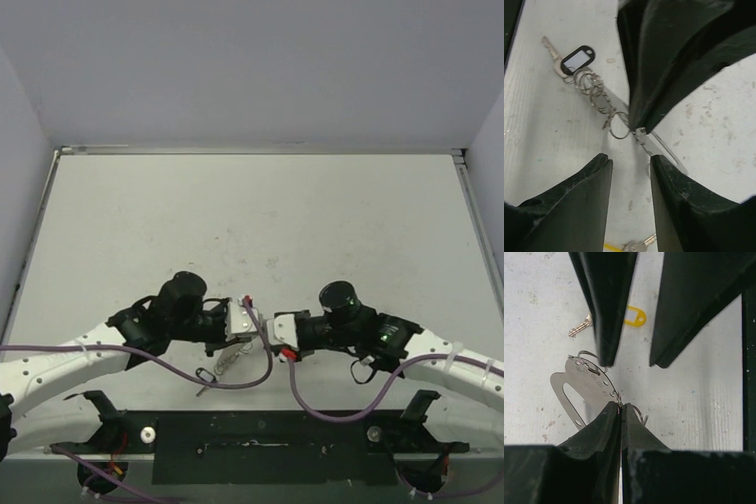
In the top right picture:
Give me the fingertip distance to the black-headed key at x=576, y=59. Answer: approx. 6.9 inches
